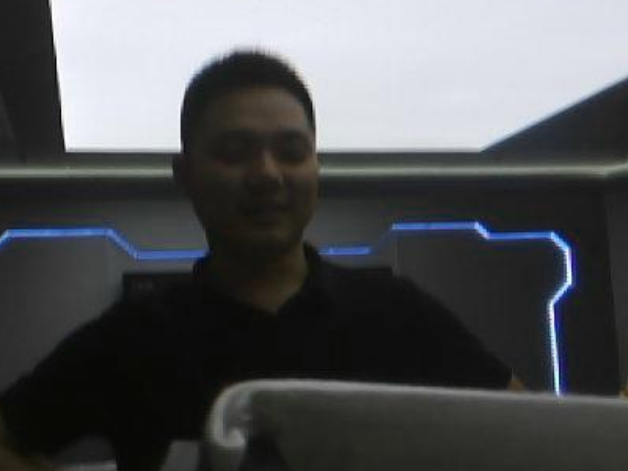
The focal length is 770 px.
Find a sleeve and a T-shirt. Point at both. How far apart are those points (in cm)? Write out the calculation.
Sleeve: pixel (456, 360), depth ≈ 89.0 cm
T-shirt: pixel (135, 377), depth ≈ 83.1 cm
Offset across the image ≈ 36.0 cm
Depth offset = 89.0 - 83.1 = 5.9 cm
Distance = √(offset across the image² + depth offset²) = √(36.0² + 5.9²) = 36.5 cm
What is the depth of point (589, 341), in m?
4.235
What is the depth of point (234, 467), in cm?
10.8
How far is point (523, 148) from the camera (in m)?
4.273
